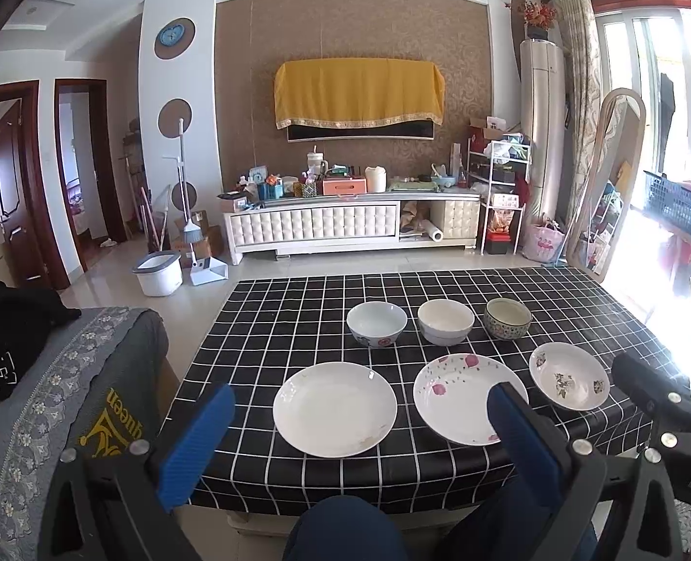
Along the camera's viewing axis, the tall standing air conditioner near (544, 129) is 1.55 metres out.
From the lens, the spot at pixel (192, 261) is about 1.74 metres away.
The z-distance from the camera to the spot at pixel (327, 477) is 0.32 metres.
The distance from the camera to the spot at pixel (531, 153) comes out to 1.67 metres.
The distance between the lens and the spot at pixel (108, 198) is 2.50 metres.
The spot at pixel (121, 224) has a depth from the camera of 2.67 metres.
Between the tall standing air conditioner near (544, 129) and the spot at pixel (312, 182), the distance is 1.66 metres.
